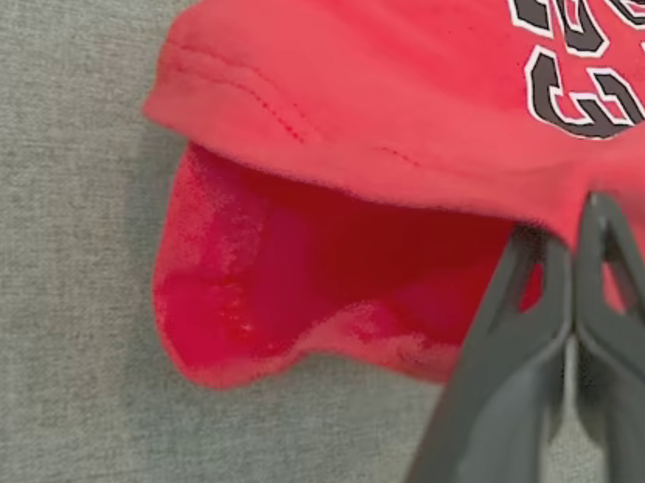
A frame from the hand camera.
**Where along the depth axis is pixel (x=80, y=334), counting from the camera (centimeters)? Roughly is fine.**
~20 cm

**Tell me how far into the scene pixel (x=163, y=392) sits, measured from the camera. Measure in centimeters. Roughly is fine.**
~20 cm

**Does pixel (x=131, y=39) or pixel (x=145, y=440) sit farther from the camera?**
pixel (x=131, y=39)

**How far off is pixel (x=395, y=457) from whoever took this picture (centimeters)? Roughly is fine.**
~21 cm

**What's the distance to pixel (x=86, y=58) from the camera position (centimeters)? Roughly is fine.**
~22 cm

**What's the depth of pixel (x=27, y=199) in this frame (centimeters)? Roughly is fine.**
~20 cm

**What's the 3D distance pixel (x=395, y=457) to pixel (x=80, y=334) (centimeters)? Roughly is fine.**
~8 cm

